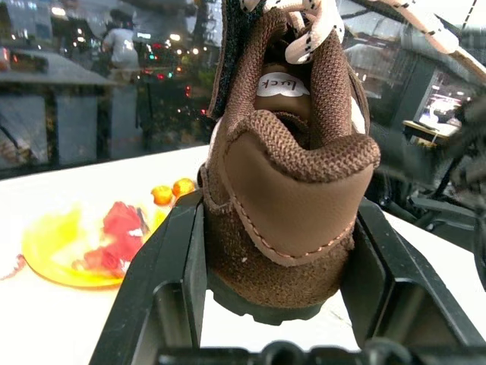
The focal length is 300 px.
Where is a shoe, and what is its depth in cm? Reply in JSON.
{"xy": [285, 174], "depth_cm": 5.9}
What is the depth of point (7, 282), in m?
0.339
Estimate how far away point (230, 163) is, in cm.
6.9
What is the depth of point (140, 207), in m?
0.466
